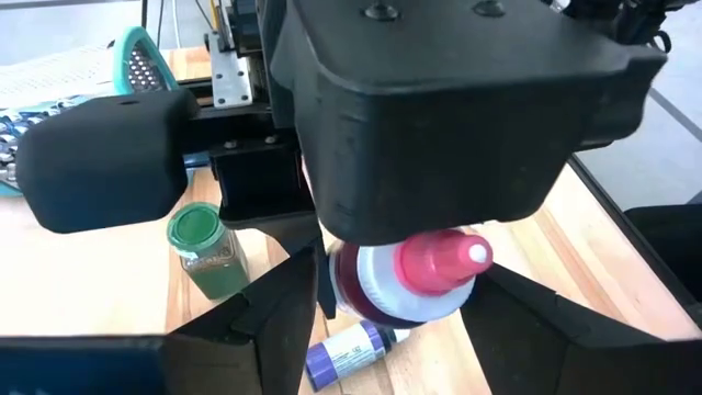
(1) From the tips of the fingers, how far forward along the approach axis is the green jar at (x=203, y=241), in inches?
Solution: Roughly 6 in.
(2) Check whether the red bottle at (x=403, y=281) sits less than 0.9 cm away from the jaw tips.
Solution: No.
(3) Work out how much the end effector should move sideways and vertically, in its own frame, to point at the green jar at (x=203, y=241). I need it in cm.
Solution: It's 12 cm to the left and 6 cm down.
